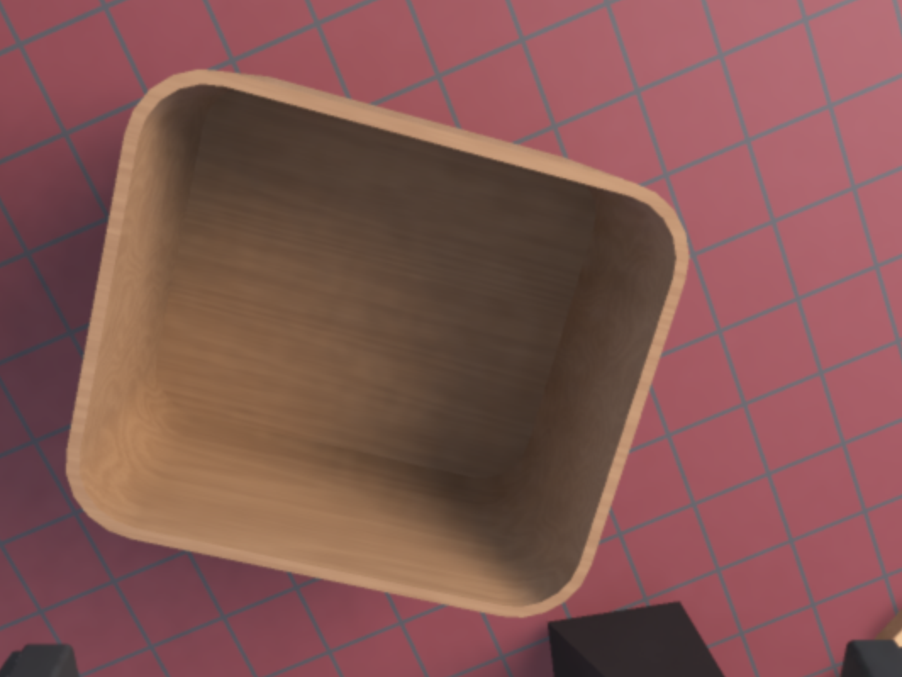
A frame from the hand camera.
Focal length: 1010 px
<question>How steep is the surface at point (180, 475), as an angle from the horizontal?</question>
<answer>roughly 90°</answer>
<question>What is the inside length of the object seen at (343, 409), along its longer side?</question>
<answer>roughly 136 mm</answer>
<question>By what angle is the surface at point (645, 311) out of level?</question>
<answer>roughly 90°</answer>
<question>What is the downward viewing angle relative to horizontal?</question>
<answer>roughly 76°</answer>
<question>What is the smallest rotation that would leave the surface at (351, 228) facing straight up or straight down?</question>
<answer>roughly 0°</answer>
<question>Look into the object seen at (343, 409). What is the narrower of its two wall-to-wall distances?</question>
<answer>roughly 116 mm</answer>
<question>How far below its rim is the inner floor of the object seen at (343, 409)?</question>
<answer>roughly 96 mm</answer>
